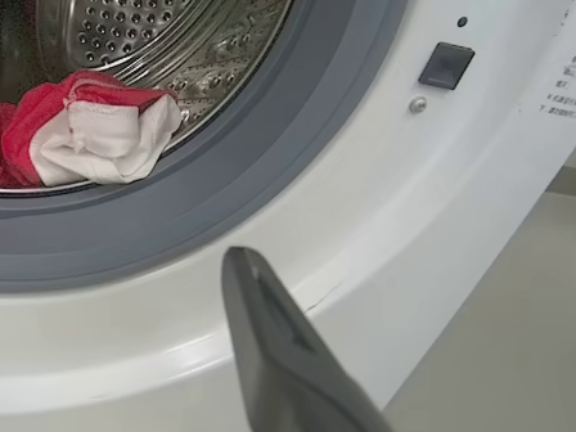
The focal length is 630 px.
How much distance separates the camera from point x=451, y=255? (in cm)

41.7 cm

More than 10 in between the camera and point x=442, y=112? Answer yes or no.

yes

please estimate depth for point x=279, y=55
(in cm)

34.6 cm

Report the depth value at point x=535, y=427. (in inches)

36.1 in

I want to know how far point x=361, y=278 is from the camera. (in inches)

15.8 in

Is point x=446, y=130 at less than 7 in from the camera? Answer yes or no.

no

